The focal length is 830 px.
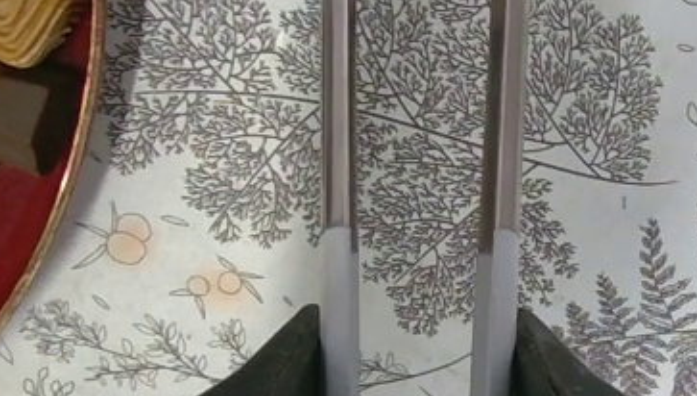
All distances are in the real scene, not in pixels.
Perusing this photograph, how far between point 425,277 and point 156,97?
3.51 inches

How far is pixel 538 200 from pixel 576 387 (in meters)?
0.14

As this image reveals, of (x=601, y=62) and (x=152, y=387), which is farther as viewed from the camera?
(x=152, y=387)

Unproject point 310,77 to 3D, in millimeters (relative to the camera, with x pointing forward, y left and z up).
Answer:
(228, 10, 32)

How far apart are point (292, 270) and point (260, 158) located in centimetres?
3.3

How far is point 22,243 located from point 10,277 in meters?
0.01

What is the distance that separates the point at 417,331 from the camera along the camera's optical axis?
24.0 cm

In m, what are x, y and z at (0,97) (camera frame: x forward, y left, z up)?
(0.207, 0.082, 0.024)

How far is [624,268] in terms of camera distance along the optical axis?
0.23 meters

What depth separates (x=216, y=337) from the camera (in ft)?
0.80

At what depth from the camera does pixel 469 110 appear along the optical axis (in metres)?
0.23

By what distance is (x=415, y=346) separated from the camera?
24.1 cm

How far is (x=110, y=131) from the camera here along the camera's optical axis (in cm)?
23.3

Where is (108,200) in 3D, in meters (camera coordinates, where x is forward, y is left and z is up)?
(0.237, 0.066, -0.001)

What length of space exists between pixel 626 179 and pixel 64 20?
0.500 ft

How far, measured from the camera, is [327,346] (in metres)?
0.12

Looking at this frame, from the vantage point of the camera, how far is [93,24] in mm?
200

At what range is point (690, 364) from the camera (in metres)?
0.24

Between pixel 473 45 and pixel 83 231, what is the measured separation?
12.0cm
